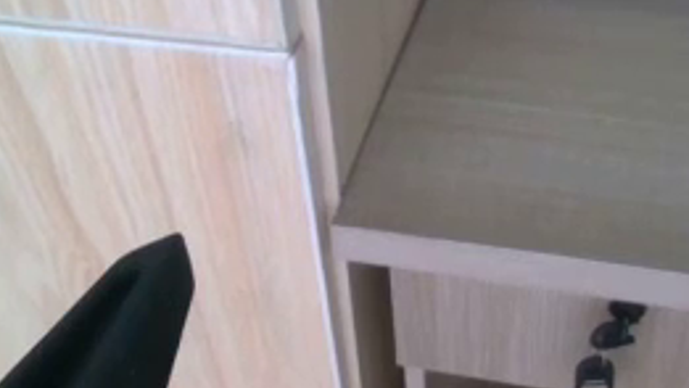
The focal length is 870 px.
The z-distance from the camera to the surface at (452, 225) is 49 centimeters.
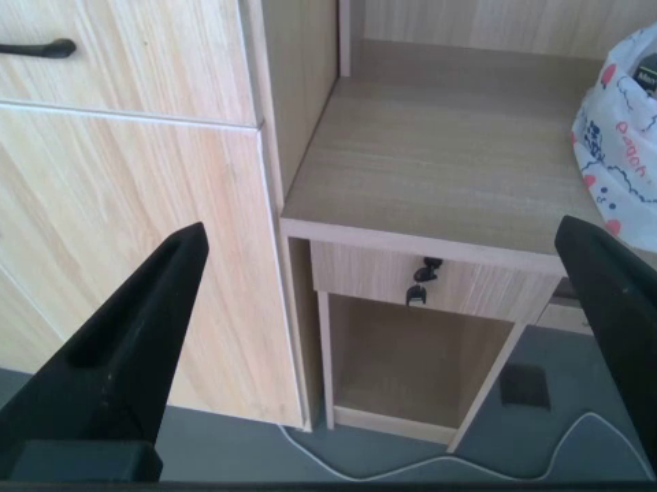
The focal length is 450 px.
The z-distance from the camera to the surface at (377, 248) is 50 centimeters.
